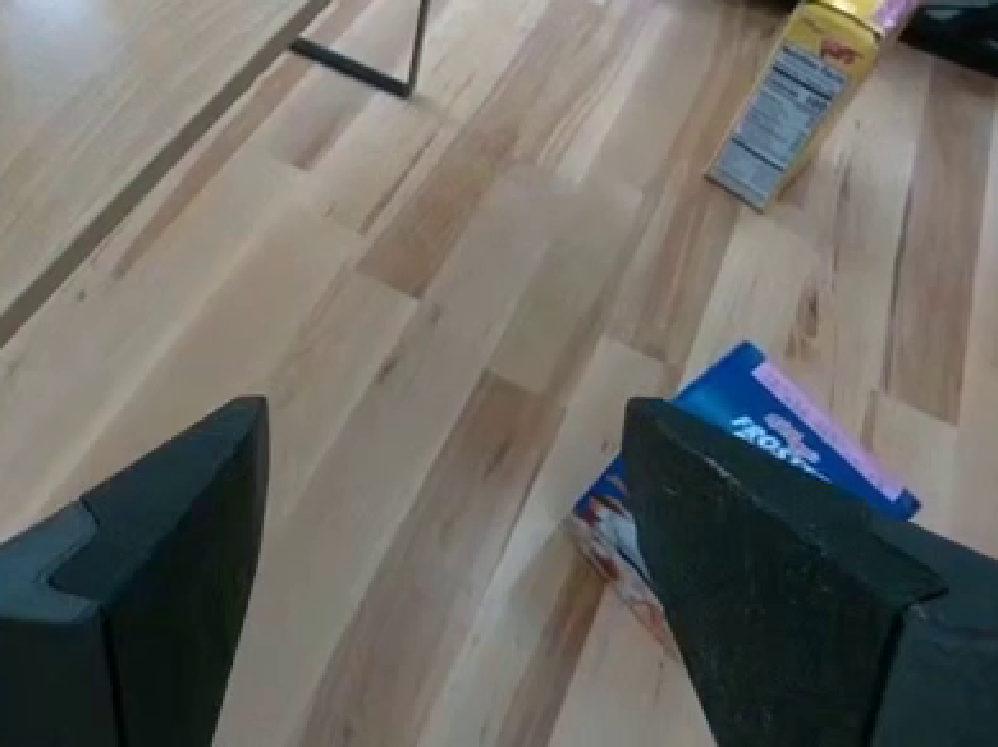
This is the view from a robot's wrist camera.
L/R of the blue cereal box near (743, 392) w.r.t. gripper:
right
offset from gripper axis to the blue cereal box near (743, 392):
4.1 inches to the right, then 2.6 inches down
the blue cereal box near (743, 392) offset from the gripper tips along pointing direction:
5.6 inches
